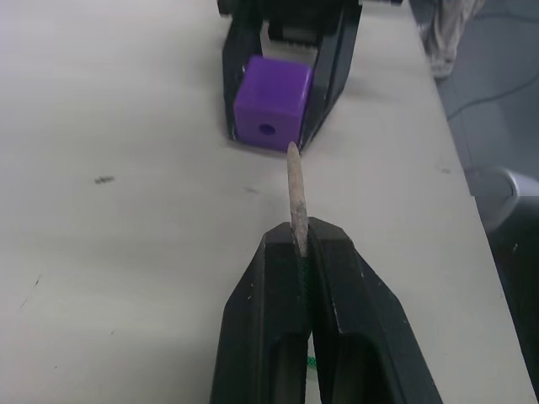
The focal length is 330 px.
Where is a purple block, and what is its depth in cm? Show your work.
Position in the image: (270, 100)
Endpoints: (261, 147), (279, 61)
Size in pixels = sqrt((279 - 261)^2 + (147 - 61)^2) = 88 px
Actual size: about 3.9 cm
Distance = focal length * actual size / size in pixels = 330 * 3.9 / 88 = 14.6 cm
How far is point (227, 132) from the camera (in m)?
0.160
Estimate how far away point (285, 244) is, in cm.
7.5
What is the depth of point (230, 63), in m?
0.157
